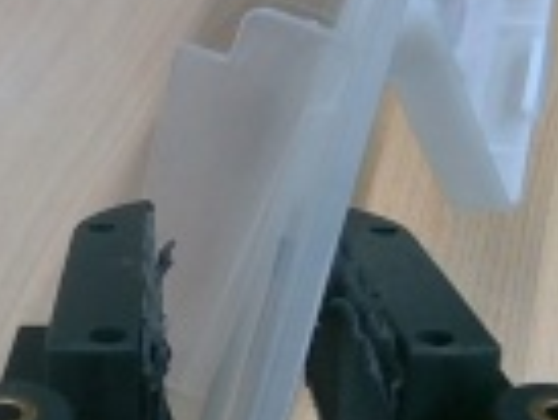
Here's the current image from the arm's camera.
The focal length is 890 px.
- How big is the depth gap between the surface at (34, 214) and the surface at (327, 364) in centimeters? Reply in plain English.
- The offset in depth of the surface at (34, 214) relative to the surface at (327, 364) is 9.5 cm.
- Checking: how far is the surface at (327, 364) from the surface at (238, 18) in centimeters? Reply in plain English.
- Straight-line distance, the surface at (327, 364) to the surface at (238, 18): 16.3 cm.
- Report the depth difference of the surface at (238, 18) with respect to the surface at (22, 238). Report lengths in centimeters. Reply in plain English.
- Compared with the surface at (22, 238), the surface at (238, 18) is farther from the lens by 5.6 cm.
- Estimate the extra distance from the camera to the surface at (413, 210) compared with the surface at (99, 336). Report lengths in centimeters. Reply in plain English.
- Along the viewing axis, the surface at (413, 210) lies beyond the surface at (99, 336) by 14.3 cm.
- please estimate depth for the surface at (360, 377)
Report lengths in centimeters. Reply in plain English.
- The camera sees the surface at (360, 377) at a depth of 9.2 cm.
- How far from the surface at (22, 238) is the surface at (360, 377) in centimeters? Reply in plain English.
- The real-world distance between the surface at (360, 377) and the surface at (22, 238) is approximately 12.0 cm.
